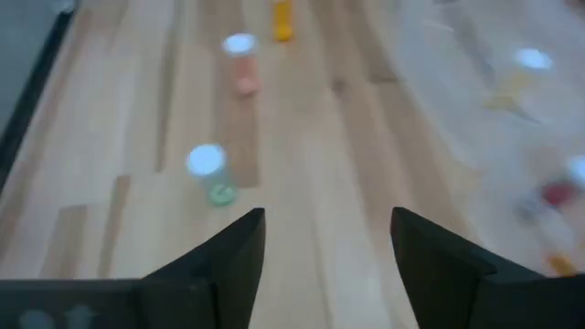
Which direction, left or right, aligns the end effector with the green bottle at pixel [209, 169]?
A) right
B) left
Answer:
B
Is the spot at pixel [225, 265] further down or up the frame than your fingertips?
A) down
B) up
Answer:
A
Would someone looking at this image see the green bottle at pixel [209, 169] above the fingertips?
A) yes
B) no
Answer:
A
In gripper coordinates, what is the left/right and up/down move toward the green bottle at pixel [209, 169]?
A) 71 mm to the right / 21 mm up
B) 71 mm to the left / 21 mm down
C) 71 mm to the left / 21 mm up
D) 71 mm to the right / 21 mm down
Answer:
B
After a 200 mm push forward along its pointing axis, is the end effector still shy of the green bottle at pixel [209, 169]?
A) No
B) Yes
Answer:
A
